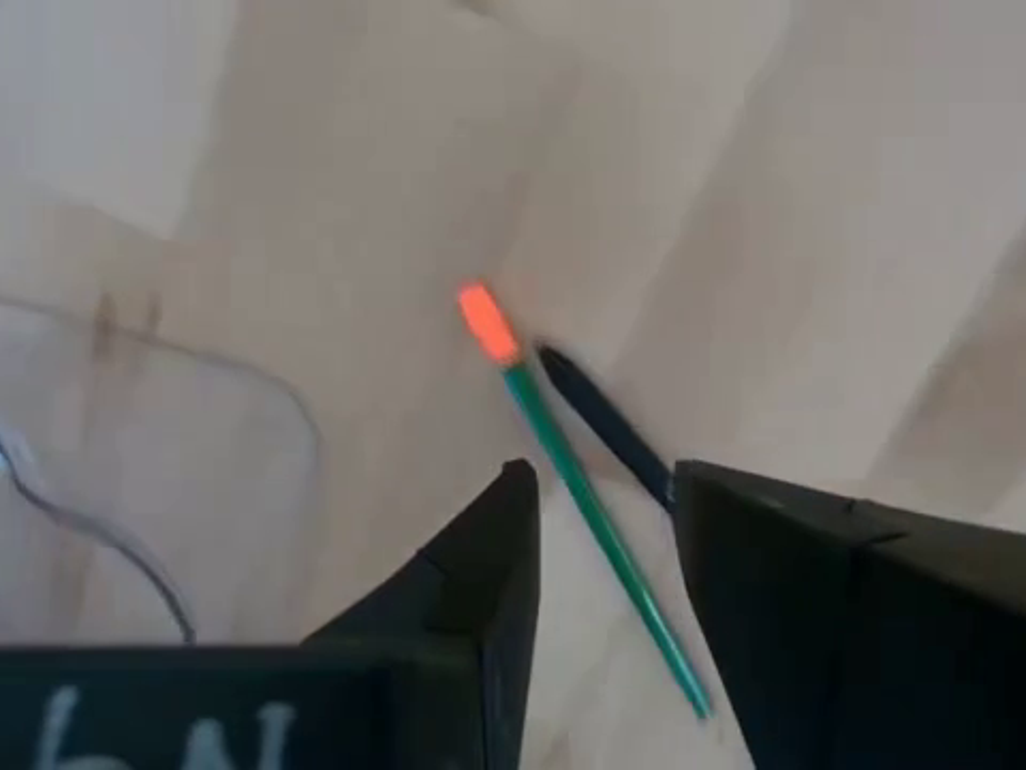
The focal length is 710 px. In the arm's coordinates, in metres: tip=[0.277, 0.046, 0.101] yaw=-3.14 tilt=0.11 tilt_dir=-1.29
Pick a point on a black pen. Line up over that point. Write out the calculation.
Black pen: at (601, 428)
Spot straight below the gripper: (583, 348)
Error right in the picture: about 0.006 m
Error up in the picture: about -0.025 m
Picture right, in the arm's axes = (cos(yaw), sin(yaw)) = (cos(-3.14), sin(-3.14)) = (-1.000, -0.002)
Picture up, in the arm's axes = (-sin(yaw), cos(yaw)) = (0.002, -1.000)
Move = error right * picture right + error up * picture up = 0.006 * (-1.000, -0.002) + (-0.025) * (0.002, -1.000) = (-0.006, 0.025) m
Goal = tip + move = (0.277, 0.046) + (-0.006, 0.025) = (0.271, 0.071) m
Length of the move = sqrt((-0.006)^2 + 0.025^2) = 0.026 m
Lined up before moving (within 0.02 m)? 0.026 >= 0.02, so no
